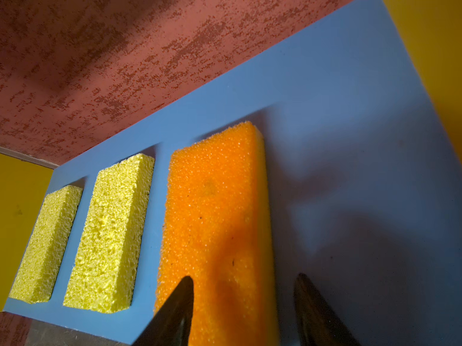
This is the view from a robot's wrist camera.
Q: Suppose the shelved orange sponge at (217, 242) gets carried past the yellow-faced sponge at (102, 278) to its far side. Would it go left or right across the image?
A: Left.
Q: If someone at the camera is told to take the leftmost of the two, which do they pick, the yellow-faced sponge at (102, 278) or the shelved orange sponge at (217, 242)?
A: The yellow-faced sponge.
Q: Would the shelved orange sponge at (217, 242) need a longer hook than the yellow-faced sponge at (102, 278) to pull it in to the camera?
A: No.
